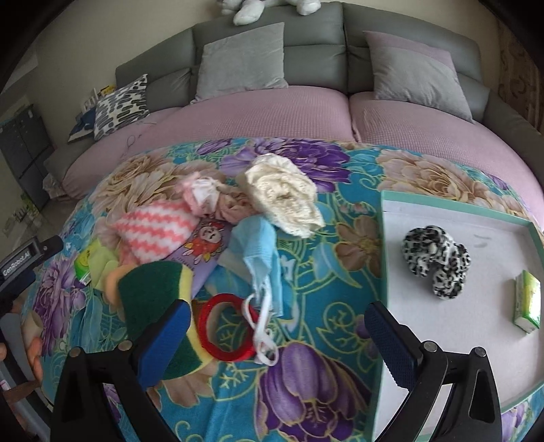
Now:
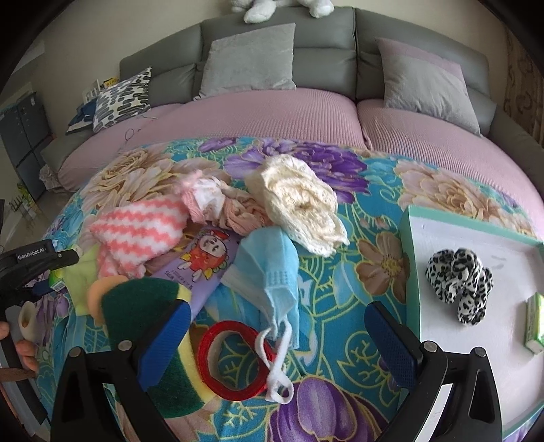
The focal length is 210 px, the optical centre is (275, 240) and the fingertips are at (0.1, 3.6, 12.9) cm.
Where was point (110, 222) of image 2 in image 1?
[131, 223]
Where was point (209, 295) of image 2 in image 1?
[208, 275]
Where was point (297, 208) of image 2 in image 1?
[279, 198]
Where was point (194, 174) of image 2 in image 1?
[192, 175]
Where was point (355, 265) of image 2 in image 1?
[334, 245]
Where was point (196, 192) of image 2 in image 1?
[194, 191]
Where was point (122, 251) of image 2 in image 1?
[142, 249]
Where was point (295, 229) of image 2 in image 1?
[273, 215]
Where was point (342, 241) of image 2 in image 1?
[317, 224]
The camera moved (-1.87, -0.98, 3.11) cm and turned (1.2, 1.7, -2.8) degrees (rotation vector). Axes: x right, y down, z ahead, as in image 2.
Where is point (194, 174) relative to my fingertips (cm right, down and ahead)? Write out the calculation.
Match in image 1: (192, 175)
Lens distortion: small
With the camera's turn undone = (192, 175) rotated by (-1.2, -1.7, 2.8) degrees = (188, 175)
Shift in x = 188 - 194 = -6 px, too small to triangulate
Depth by eye ≈ 17.0 cm
Right of the camera ≈ -7.2 cm
Down from the camera ≈ -5.8 cm
Offset = (right, down, depth) - fingertips = (-7.2, -5.8, 17.0) - (0.1, 3.6, 12.9) = (-7.3, -9.4, 4.1) cm
Is that point where the fingertips would close? no
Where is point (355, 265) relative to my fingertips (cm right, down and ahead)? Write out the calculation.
Match in image 1: (334, 245)
Lens distortion: too large to triangulate
Depth by eye ≈ 17.4 cm
Right of the camera ≈ 7.0 cm
Down from the camera ≈ 2.2 cm
Offset = (right, down, depth) - fingertips = (7.0, 2.2, 17.4) - (0.1, 3.6, 12.9) = (6.9, -1.4, 4.5) cm
Is that point where the fingertips would close? no
